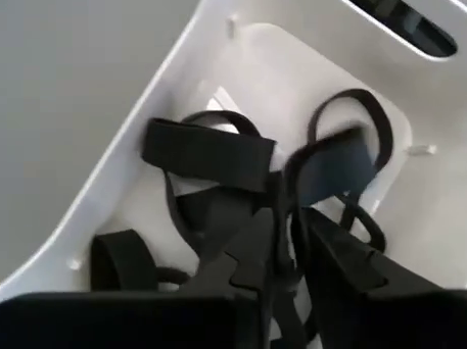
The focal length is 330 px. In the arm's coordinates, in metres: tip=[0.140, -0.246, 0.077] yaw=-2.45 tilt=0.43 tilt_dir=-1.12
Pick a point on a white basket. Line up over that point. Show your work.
White basket: at (278, 46)
Spot straight below the gripper: (263, 207)
Offset right in the image ≈ 0.008 m
Offset up in the image ≈ 0.090 m
Image right, in the arm's axes = (cos(yaw), sin(yaw)) = (cos(-2.45), sin(-2.45)) = (-0.770, -0.638)
Image up, in the arm's axes = (-sin(yaw), cos(yaw)) = (0.638, -0.770)
Move = offset right × image right + offset up × image up = 0.008 × (-0.770, -0.638) + 0.090 × (0.638, -0.770) = (0.051, -0.074) m
Target = tip + move = (0.140, -0.246) + (0.051, -0.074) = (0.191, -0.320) m
Distance to move = √(0.051² + (-0.074)²) = 0.090 m
Already lined up (within 0.02 m)? 0.090 ≥ 0.02, so no
